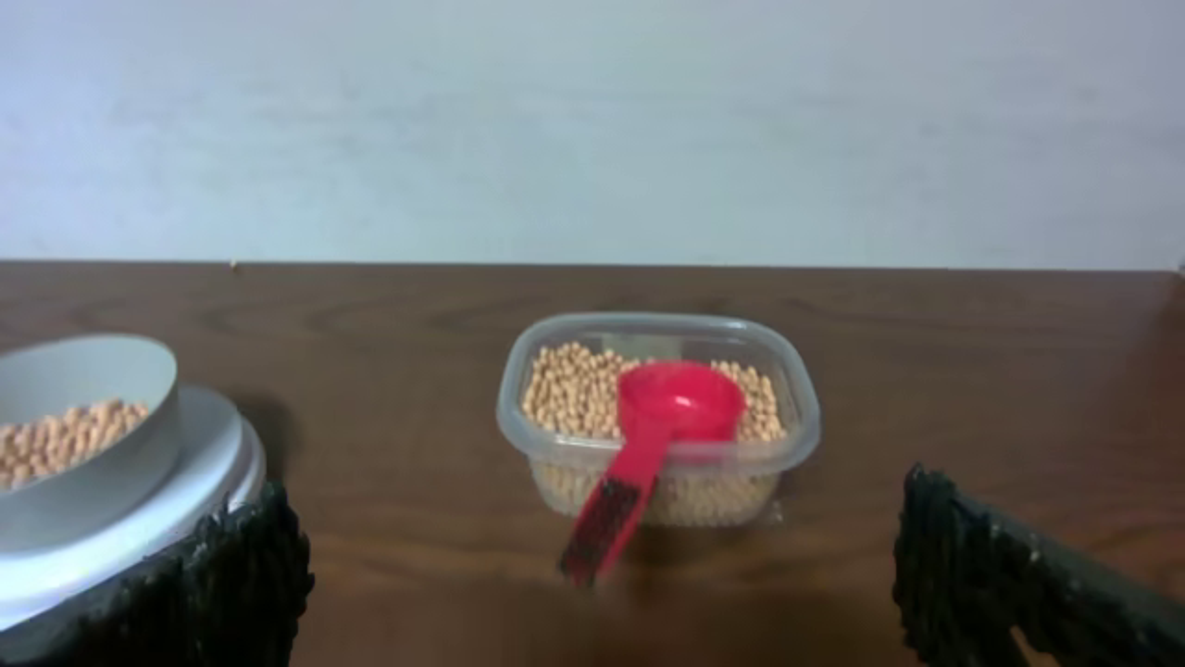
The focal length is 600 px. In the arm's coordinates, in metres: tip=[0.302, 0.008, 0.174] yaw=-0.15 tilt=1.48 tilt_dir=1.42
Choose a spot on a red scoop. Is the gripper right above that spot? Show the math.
Red scoop: pixel (680, 404)
Going straight down, the gripper lands: below the picture
Error right in the picture ≈ 0.047 m
Error up in the picture ≈ 0.201 m
Picture right, in the arm's axes = (cos(yaw), sin(yaw)) = (cos(-0.15), sin(-0.15)) = (0.989, -0.149)
Picture up, in the arm's axes = (-sin(yaw), cos(yaw)) = (0.149, 0.989)
Move = error right × picture right + error up × picture up = 0.047 × (0.989, -0.149) + 0.201 × (0.149, 0.989) = (0.076, 0.192) m
Goal = tip + move = (0.302, 0.008) + (0.076, 0.192) = (0.378, 0.200) m
Length of the move = √(0.076² + 0.192²) = 0.206 m
Lined up (within 0.02 m)? 0.206 ≥ 0.02, so no
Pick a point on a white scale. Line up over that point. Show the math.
White scale: pixel (215, 475)
Going straight down, the gripper lands: below the picture
Error right in the picture ≈ -0.192 m
Error up in the picture ≈ 0.160 m
Picture right, in the arm's axes = (cos(yaw), sin(yaw)) = (cos(-0.15), sin(-0.15)) = (0.989, -0.149)
Picture up, in the arm's axes = (-sin(yaw), cos(yaw)) = (0.149, 0.989)
Move = error right × picture right + error up × picture up = -0.192 × (0.989, -0.149) + 0.160 × (0.149, 0.989) = (-0.166, 0.187) m
Goal = tip + move = (0.302, 0.008) + (-0.166, 0.187) = (0.136, 0.195) m
Length of the move = √((-0.166)² + 0.187²) = 0.250 m
Lined up before the move (within 0.02 m)? 0.250 ≥ 0.02, so no
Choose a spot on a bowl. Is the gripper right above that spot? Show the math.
Bowl: pixel (87, 369)
Going straight down, the gripper lands: below the picture
Error right in the picture ≈ -0.273 m
Error up in the picture ≈ 0.200 m
Picture right, in the arm's axes = (cos(yaw), sin(yaw)) = (cos(-0.15), sin(-0.15)) = (0.989, -0.149)
Picture up, in the arm's axes = (-sin(yaw), cos(yaw)) = (0.149, 0.989)
Move = error right × picture right + error up × picture up = -0.273 × (0.989, -0.149) + 0.200 × (0.149, 0.989) = (-0.240, 0.238) m
Goal = tip + move = (0.302, 0.008) + (-0.240, 0.238) = (0.062, 0.246) m
Length of the move = √((-0.240)² + 0.238²) = 0.338 m
Lined up (within 0.02 m)? 0.338 ≥ 0.02, so no
